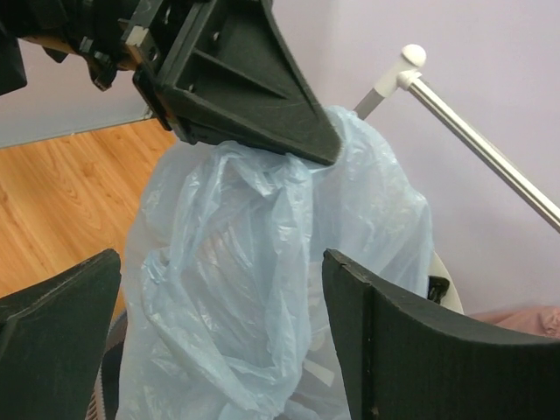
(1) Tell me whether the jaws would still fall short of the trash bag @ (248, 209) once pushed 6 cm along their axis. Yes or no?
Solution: No
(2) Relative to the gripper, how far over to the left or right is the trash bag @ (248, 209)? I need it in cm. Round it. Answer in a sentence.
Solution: The sideways correction needed to align the end effector with the trash bag @ (248, 209) is 1 cm to the right.
